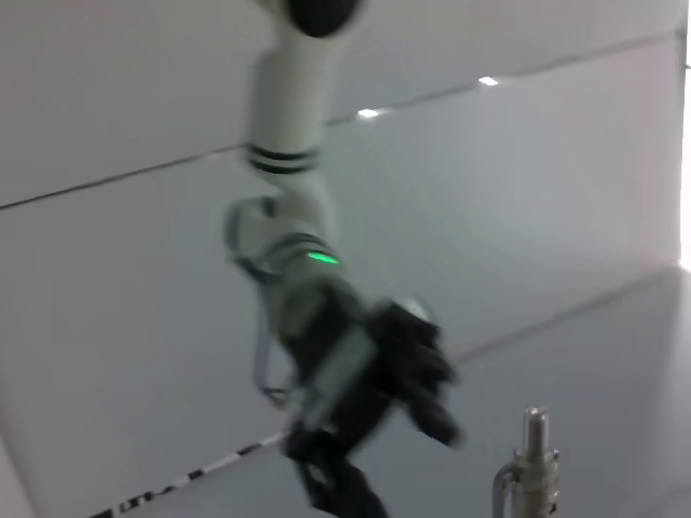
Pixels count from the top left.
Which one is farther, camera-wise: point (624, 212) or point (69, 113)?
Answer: It would be point (624, 212).
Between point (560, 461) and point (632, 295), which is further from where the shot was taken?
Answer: Point (632, 295).
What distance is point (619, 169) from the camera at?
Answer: 1029 mm.
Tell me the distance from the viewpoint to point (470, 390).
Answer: Somewhere near 947 mm.
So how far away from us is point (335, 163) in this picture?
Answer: Roughly 846 mm.
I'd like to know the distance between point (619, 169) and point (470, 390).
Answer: Roughly 419 mm in a straight line.
